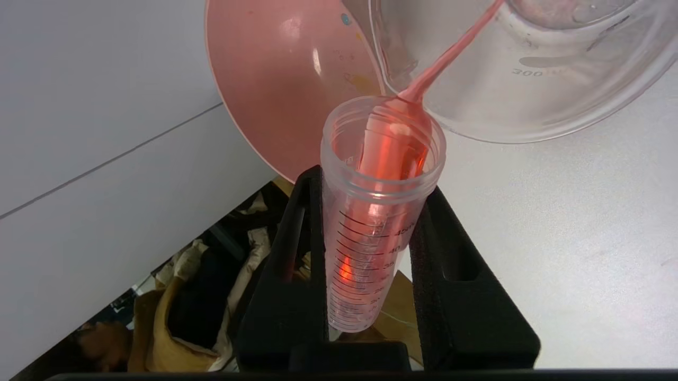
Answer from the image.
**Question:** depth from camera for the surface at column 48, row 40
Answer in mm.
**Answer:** 219

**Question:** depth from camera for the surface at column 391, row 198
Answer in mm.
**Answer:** 94

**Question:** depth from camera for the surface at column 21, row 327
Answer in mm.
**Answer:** 434

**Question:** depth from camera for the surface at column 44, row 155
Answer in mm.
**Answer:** 280

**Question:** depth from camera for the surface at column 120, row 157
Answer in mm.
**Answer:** 354

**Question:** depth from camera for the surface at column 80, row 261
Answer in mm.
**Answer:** 433

